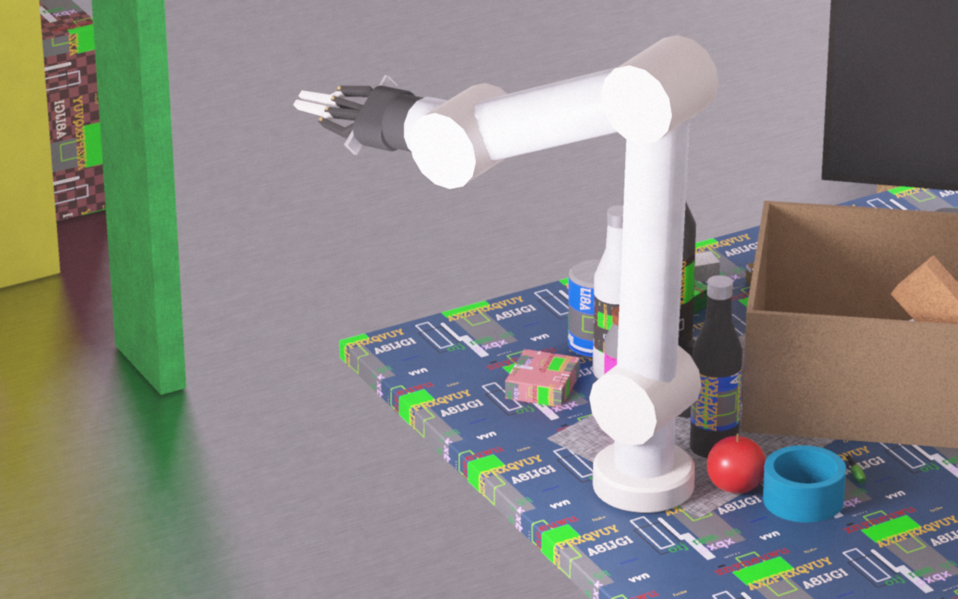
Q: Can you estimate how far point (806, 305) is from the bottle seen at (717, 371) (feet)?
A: 1.3 ft
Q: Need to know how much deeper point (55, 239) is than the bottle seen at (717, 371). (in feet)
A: 6.8 ft
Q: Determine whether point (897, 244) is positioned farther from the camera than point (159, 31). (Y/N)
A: N
